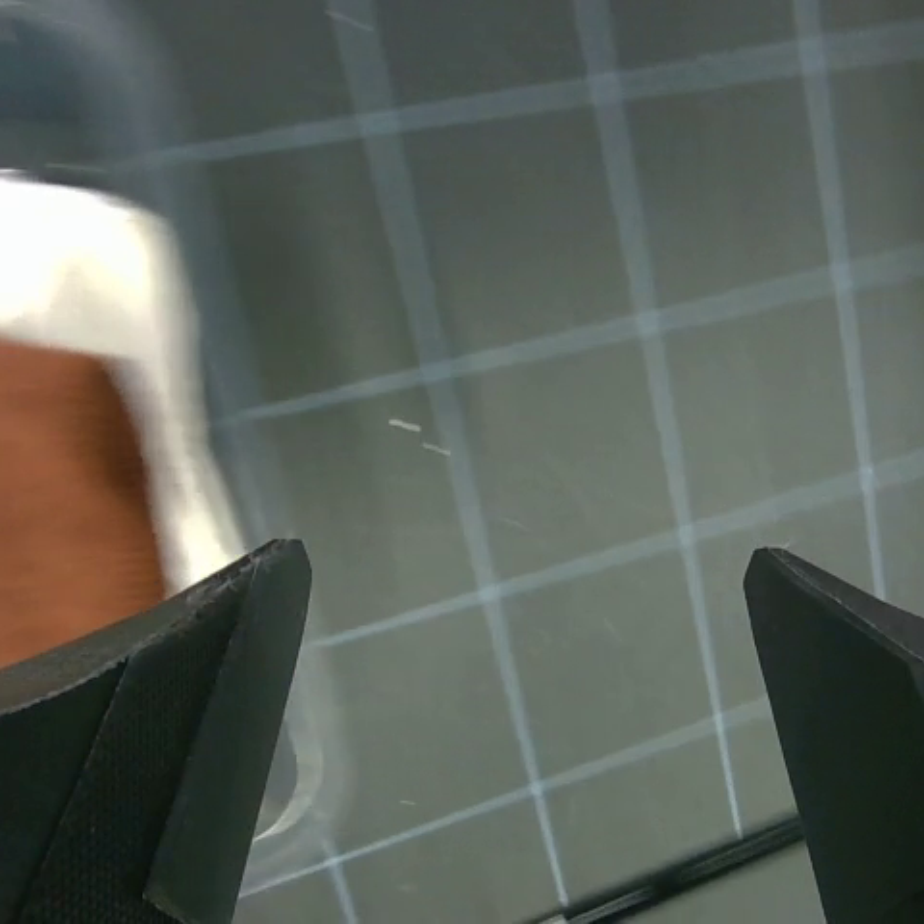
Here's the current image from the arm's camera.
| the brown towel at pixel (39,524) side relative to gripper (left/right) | left |
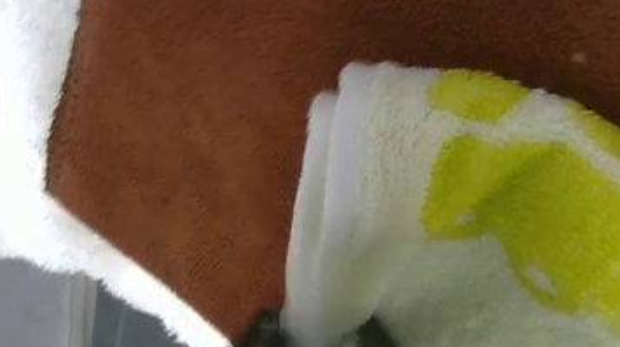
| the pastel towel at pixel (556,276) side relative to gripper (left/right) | right |
